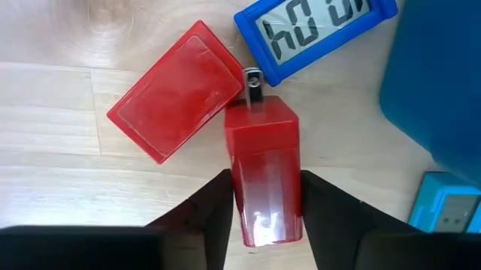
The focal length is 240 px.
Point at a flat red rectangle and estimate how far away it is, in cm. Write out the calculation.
Pixel: (175, 101)
Opposite edges: (134, 141), (226, 49)
Size in the image = √((226 - 134)² + (141 - 49)²) = 130 px
True size ≈ 6.3 cm
Distance = focal length · true size / size in the image = 240 · 6.3 / 130 = 11.6 cm
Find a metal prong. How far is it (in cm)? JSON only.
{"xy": [252, 81], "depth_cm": 10.9}
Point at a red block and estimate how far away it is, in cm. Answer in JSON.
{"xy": [262, 180], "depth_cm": 9.2}
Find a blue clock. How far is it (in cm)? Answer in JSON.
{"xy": [316, 28], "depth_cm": 10.9}
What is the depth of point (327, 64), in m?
0.12
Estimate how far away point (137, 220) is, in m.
0.16
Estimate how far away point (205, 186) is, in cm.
8.5
